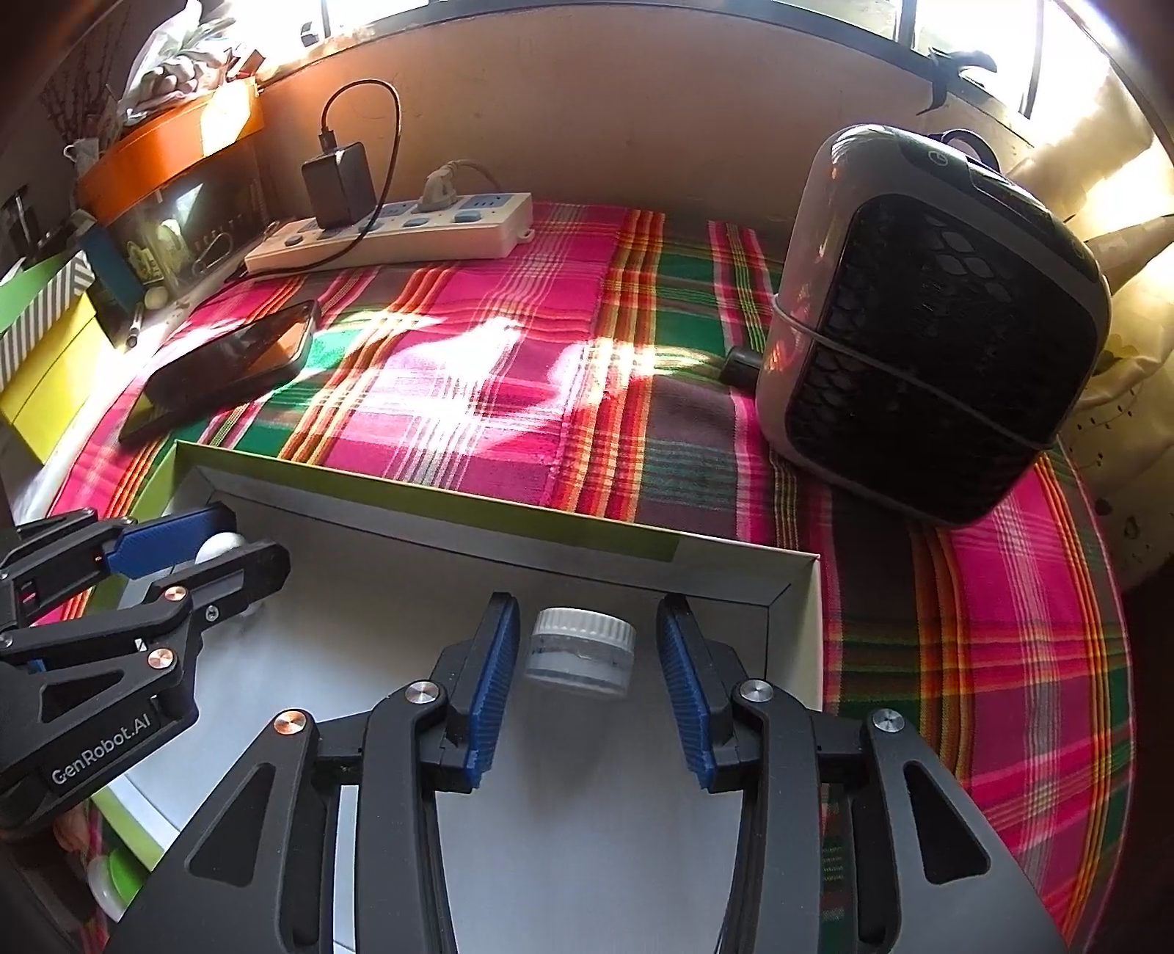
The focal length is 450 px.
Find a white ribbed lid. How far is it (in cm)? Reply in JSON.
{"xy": [585, 623], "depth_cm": 10.4}
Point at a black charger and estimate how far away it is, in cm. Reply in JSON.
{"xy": [339, 186], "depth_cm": 24.4}
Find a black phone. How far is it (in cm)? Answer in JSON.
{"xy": [221, 364], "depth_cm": 20.0}
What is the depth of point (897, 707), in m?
0.111
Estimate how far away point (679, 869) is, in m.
0.088
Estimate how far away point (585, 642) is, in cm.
10.1
